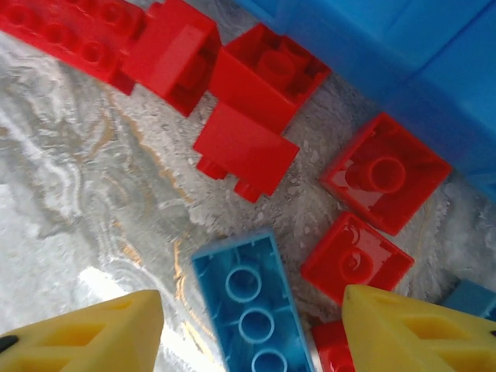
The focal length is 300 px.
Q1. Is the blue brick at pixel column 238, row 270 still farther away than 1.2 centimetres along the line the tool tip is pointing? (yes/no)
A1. Yes.

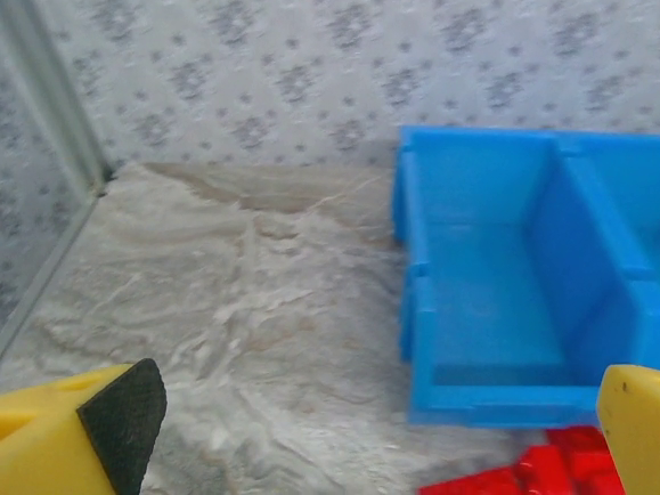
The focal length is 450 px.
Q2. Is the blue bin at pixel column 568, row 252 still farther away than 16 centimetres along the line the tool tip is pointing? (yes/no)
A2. Yes.

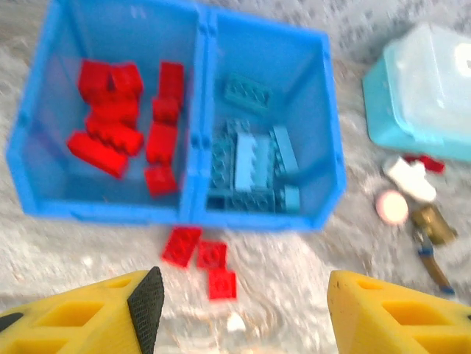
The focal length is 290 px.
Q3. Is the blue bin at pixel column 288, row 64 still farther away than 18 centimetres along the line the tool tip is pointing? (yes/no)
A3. Yes.

